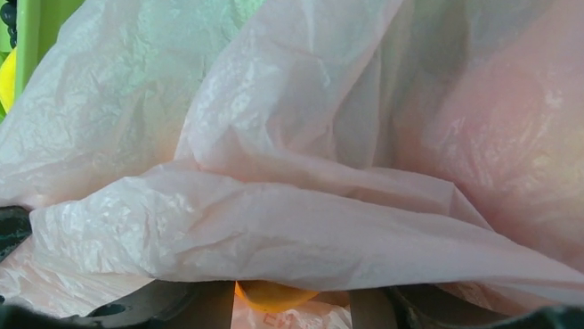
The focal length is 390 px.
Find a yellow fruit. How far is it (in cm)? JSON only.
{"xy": [4, 78], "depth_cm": 23.0}
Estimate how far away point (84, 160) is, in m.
0.127
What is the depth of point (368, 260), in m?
0.083
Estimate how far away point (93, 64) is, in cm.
12.0
